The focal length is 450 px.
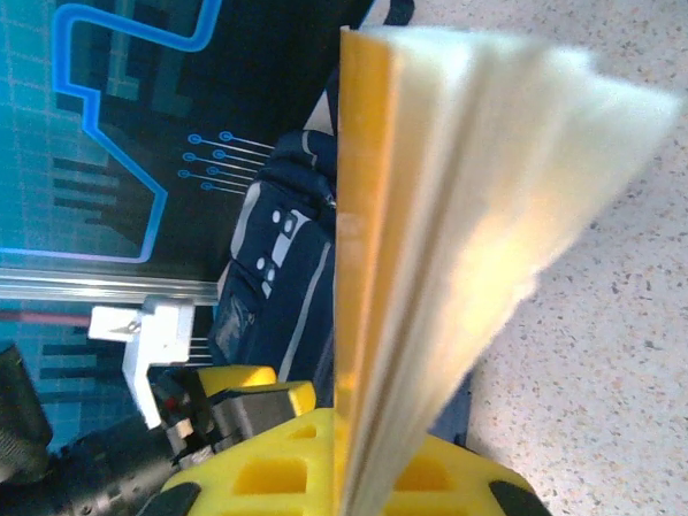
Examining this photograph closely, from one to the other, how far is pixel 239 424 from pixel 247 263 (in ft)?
1.124

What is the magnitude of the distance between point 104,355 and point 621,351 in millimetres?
844

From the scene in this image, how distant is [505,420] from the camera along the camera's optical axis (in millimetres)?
284

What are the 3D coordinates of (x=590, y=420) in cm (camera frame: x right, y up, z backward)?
(13.0, -8.6, -23.6)

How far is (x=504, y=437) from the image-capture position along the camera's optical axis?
0.283m

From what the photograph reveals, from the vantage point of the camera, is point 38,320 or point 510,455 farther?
point 38,320

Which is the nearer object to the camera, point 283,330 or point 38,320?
point 283,330

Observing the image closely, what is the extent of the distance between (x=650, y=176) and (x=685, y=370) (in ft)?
0.307

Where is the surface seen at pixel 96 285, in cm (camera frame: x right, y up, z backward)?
(-47.7, -5.3, -85.3)

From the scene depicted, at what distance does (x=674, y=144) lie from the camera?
8.51 inches

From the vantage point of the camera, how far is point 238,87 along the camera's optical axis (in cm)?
56.6

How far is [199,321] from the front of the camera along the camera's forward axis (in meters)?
0.938

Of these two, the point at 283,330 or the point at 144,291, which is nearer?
the point at 283,330

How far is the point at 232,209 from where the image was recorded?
76.7 centimetres

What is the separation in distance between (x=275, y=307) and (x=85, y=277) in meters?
0.579

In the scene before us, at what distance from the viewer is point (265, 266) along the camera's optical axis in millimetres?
528

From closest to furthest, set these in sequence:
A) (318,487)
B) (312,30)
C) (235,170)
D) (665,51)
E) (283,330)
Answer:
(318,487), (665,51), (283,330), (312,30), (235,170)

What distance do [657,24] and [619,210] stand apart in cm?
9.4

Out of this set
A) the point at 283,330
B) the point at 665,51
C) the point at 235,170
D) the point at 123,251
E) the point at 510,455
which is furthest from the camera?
the point at 123,251

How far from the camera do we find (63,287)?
2.713 ft

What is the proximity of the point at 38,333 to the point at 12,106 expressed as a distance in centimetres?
43.6

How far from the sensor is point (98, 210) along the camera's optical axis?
0.709 meters

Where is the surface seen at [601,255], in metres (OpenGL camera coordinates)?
(0.138, 0.001, -0.242)
